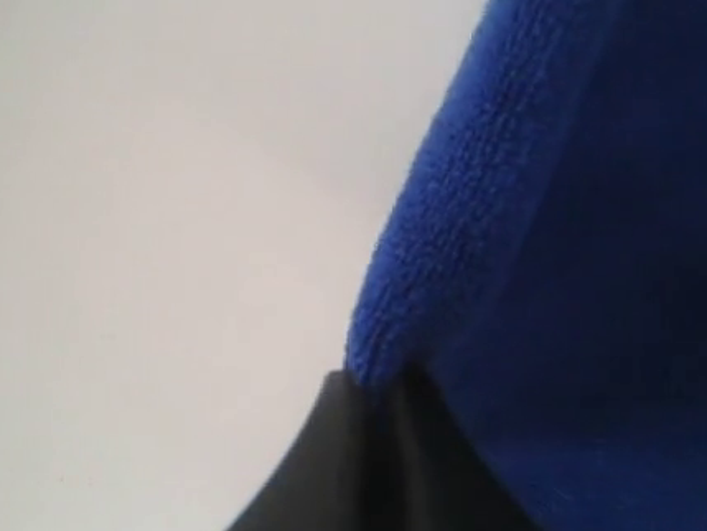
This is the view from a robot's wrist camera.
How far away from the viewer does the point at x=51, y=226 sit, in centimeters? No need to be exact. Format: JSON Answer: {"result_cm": 32}
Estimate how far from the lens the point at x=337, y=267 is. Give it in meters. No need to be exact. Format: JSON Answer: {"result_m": 0.24}
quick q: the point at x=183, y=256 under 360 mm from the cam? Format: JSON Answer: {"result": true}
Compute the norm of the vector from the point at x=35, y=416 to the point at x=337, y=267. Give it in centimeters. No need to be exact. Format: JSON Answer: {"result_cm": 15}
